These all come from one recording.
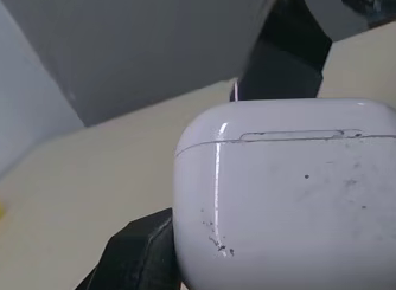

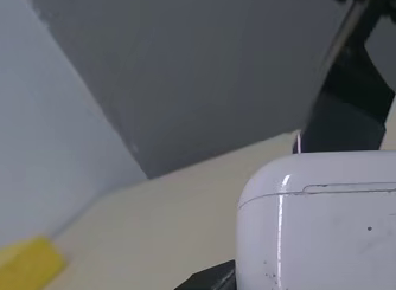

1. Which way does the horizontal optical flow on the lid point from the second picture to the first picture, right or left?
left
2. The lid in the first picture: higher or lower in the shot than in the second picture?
higher
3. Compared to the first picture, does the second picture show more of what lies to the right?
no
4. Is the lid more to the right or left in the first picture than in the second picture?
left
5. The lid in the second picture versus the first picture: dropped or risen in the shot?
dropped
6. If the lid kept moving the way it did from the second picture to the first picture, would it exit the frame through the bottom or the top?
the top
